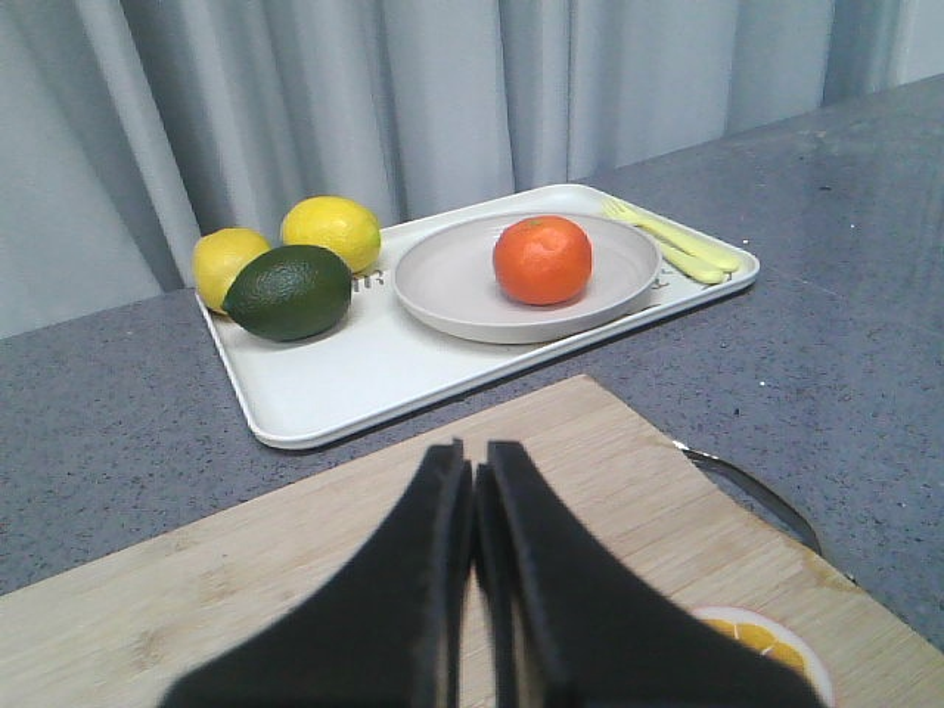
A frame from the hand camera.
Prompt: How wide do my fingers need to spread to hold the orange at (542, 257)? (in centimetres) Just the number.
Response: 6.9

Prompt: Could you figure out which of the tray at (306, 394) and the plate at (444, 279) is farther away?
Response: plate

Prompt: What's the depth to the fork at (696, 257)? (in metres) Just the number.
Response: 0.558

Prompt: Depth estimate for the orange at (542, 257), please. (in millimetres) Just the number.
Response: 487

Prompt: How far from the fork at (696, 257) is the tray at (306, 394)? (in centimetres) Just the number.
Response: 31.1

